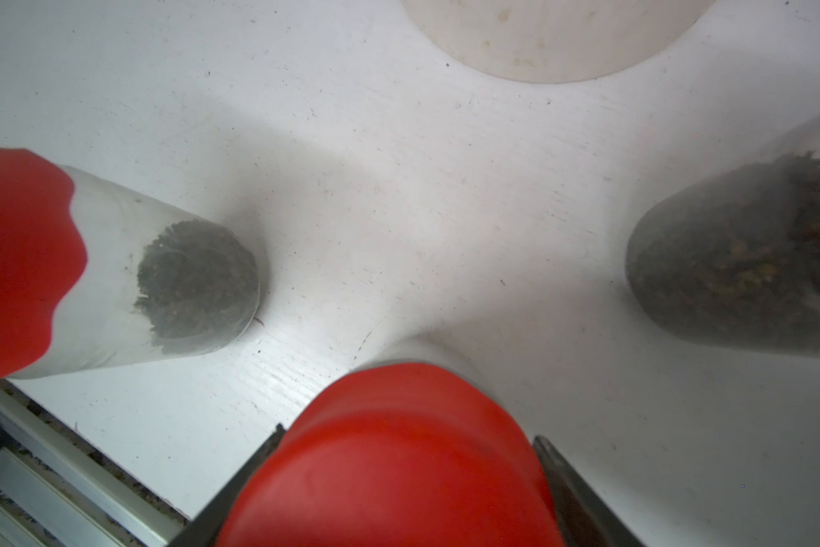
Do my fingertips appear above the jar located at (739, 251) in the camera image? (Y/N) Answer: N
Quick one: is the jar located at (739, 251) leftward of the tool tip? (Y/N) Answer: N
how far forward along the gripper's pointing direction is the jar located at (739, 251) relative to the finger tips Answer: 3.1 cm
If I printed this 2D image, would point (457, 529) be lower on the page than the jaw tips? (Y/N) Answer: Y
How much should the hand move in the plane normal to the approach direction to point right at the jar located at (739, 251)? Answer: 10.5 cm right / 5.0 cm up
